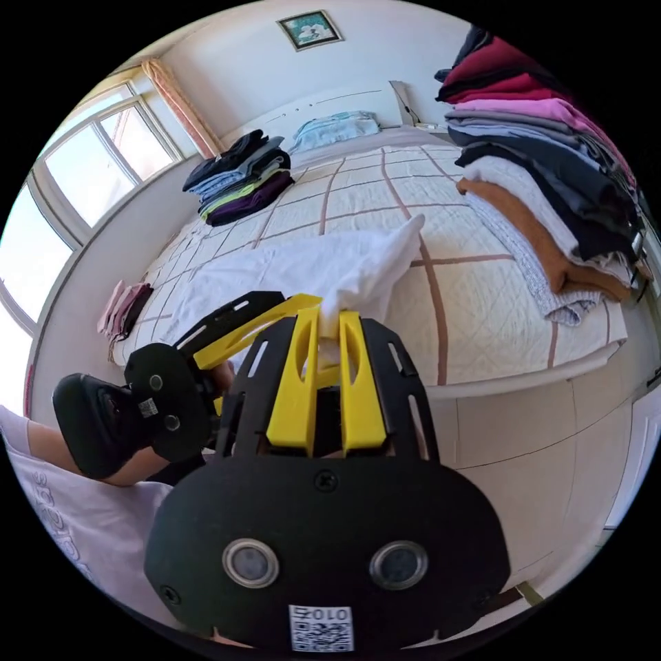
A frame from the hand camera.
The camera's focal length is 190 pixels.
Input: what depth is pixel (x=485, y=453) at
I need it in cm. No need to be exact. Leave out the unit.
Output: 49
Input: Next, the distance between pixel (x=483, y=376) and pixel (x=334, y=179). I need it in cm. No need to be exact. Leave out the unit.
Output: 67
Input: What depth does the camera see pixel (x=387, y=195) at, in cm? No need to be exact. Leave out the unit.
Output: 37
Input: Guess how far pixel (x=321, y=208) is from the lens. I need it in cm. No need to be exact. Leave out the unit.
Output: 41
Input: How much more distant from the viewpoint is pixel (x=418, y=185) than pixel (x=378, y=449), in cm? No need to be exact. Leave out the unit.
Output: 30
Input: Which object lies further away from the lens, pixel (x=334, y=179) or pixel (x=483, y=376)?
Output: pixel (x=334, y=179)
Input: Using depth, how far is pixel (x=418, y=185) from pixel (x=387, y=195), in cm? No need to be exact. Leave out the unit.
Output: 9
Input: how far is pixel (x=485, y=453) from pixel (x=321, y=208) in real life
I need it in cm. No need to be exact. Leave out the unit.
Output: 95
